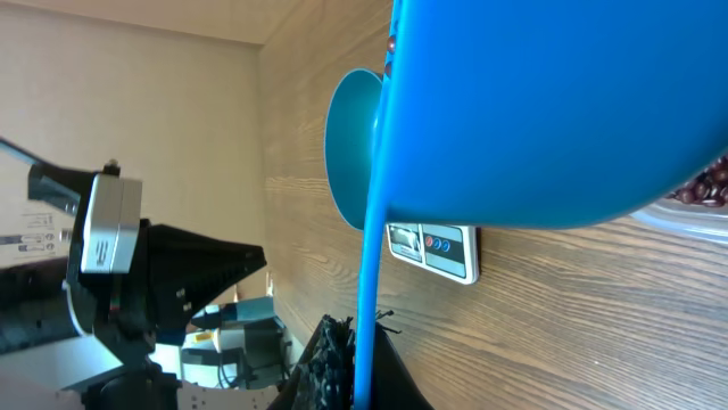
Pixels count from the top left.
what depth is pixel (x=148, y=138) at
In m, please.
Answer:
0.992 m
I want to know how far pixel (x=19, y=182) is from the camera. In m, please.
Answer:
0.874 m
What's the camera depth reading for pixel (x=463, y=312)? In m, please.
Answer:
0.412 m
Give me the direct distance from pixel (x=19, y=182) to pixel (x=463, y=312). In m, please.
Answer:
1.053 m
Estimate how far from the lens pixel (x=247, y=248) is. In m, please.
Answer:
0.280 m
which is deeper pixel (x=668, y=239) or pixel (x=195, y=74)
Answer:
Pixel (x=195, y=74)
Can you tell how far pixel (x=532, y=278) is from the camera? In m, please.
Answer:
0.330 m
